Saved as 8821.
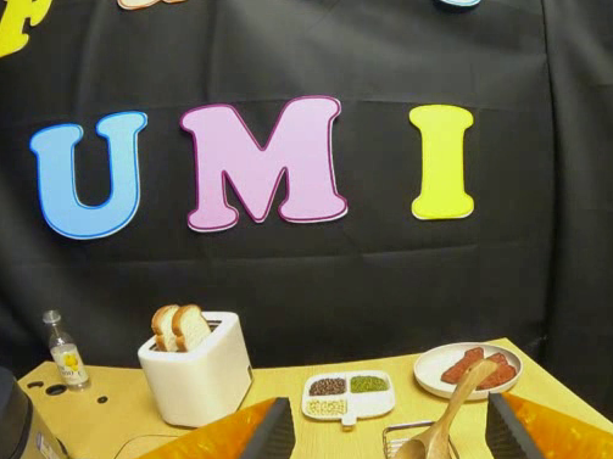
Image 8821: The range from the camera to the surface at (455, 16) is 90 centimeters.
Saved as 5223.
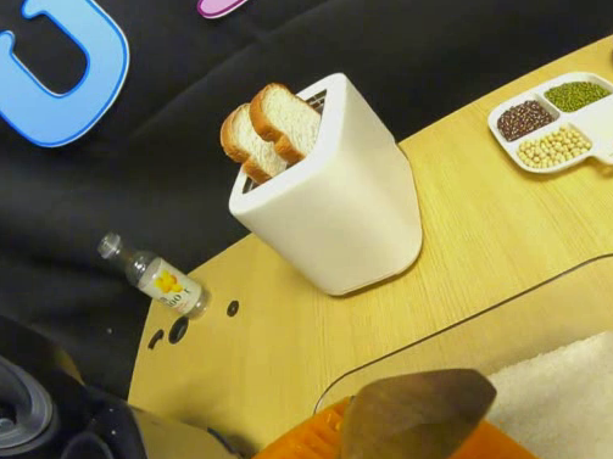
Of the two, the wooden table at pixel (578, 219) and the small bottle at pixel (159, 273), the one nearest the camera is the wooden table.
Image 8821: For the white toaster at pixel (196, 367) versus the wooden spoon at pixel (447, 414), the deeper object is the white toaster.
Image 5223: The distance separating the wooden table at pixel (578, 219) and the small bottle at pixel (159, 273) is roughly 53 centimeters.
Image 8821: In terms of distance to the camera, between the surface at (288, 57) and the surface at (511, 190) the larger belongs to the surface at (511, 190).
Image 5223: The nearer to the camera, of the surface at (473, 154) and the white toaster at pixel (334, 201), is the white toaster at pixel (334, 201).
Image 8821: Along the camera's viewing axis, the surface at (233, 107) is 81 centimeters out.
